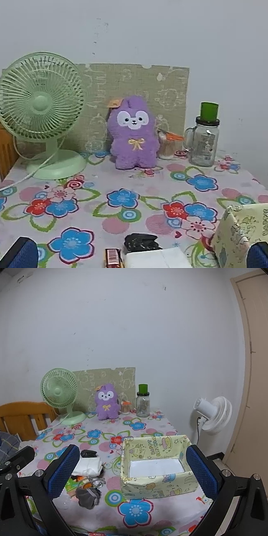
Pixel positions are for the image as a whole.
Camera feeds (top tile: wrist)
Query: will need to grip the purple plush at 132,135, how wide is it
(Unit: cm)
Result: about 12.8 cm
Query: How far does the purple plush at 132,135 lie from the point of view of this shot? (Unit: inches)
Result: about 27.2 in
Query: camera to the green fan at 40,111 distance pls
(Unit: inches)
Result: about 20.2 in
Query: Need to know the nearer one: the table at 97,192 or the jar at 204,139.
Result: the table
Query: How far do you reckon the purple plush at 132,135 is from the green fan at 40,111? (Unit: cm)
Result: about 26.9 cm
